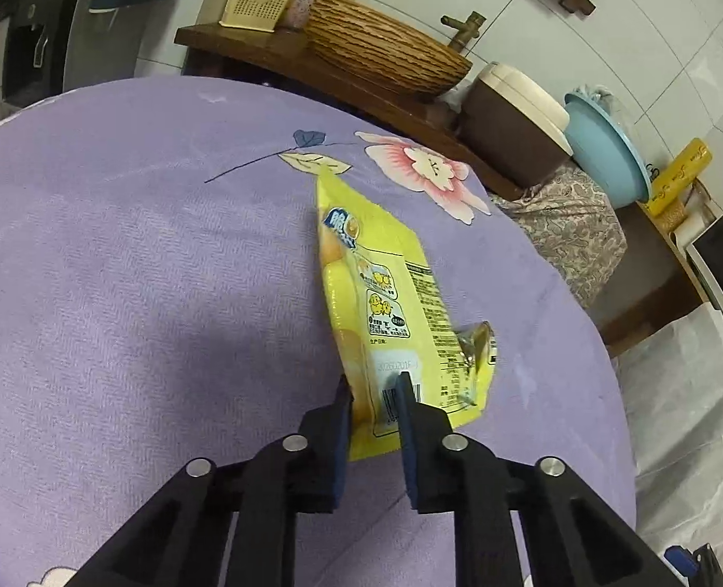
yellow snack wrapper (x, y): <375, 312>
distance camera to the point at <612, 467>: 203 mm
